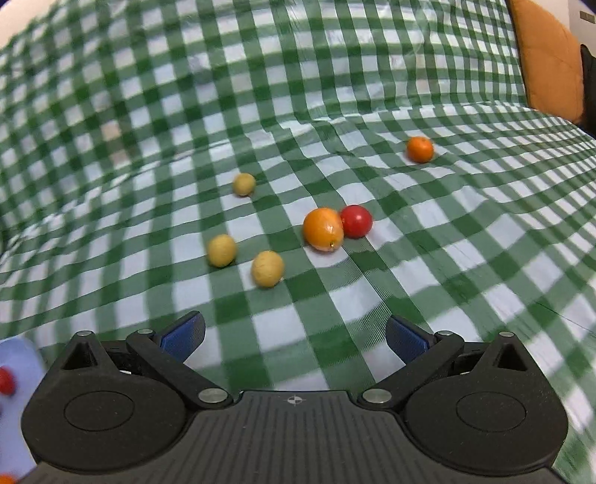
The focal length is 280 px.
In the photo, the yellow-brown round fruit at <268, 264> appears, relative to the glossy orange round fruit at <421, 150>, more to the left.
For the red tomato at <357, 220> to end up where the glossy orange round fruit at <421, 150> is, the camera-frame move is 11 centimetres right, 10 centimetres up and 8 centimetres forward.
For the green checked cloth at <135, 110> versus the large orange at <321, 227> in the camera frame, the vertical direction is up.
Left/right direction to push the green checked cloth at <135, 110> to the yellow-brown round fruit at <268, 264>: right.
